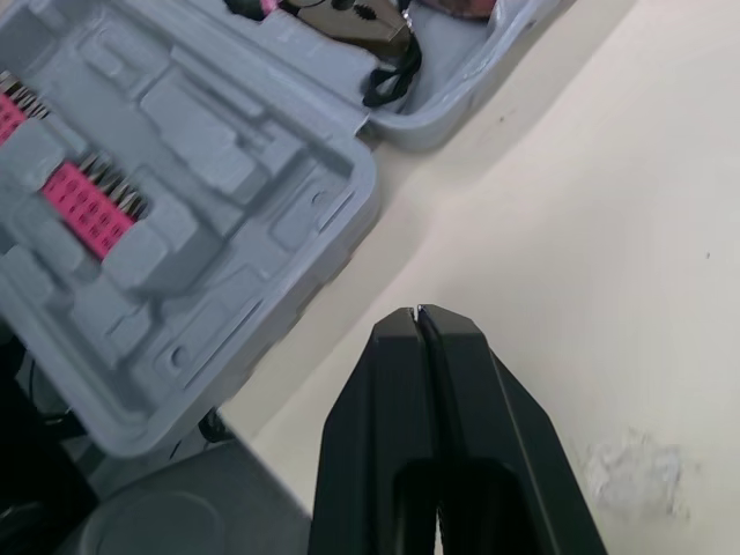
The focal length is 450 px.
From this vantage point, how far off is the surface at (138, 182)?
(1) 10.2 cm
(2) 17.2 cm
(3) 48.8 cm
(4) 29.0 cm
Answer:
(2) 17.2 cm
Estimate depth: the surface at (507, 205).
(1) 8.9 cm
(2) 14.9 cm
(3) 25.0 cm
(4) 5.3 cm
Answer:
(2) 14.9 cm
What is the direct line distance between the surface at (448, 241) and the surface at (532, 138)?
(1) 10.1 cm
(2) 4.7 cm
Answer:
(2) 4.7 cm
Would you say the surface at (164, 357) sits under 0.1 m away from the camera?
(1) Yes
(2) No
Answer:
(2) No
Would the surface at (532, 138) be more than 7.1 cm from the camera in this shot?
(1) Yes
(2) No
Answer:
(1) Yes
